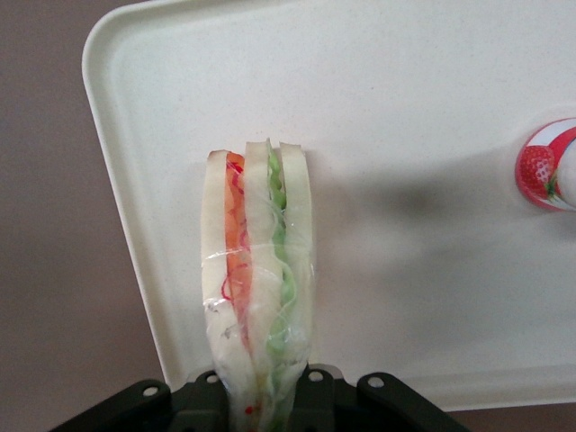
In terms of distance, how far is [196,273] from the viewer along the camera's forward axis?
0.226 meters

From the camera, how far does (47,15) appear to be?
198mm

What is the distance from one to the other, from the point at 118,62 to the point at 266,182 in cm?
12.0

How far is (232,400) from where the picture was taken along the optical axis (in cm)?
10.8

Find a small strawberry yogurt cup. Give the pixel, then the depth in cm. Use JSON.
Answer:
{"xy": [547, 167], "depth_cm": 17.1}

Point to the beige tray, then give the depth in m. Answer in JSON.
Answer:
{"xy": [404, 108], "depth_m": 0.194}

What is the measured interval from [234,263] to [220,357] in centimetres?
3.4

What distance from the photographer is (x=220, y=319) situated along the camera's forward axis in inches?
4.86

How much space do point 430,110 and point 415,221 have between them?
2.52 inches

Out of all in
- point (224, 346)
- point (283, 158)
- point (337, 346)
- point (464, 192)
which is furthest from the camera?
point (337, 346)

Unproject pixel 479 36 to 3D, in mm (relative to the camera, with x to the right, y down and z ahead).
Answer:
(100, -98, 183)

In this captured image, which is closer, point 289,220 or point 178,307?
point 289,220

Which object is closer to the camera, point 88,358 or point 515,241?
point 515,241

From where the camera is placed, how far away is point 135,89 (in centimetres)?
20.1

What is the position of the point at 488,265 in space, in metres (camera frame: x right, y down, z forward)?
(0.120, 0.027, 0.211)

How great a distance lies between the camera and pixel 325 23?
18.7cm

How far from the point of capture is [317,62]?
0.192m

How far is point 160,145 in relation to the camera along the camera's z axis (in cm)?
20.8

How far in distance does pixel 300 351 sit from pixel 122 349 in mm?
181

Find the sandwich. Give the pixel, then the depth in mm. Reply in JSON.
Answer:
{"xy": [256, 288], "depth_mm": 127}
